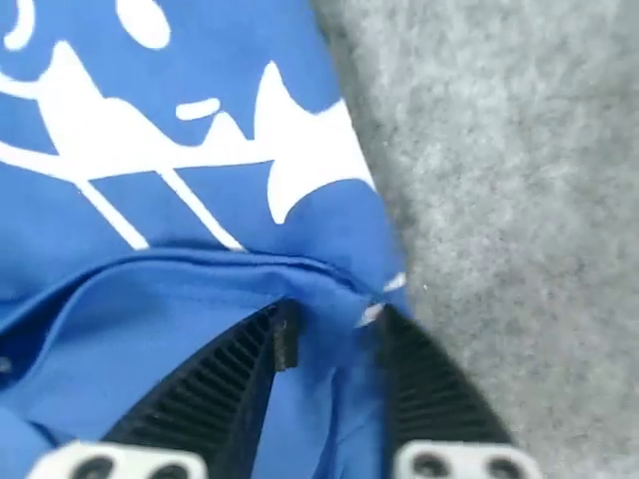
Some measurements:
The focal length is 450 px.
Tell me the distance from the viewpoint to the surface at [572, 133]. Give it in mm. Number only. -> 115
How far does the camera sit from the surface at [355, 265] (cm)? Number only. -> 12.3
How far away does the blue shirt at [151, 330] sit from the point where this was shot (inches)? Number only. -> 5.2
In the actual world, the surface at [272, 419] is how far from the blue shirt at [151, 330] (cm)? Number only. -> 4.7
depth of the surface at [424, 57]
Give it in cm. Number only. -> 10.7
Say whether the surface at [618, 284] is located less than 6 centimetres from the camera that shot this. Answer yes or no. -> no
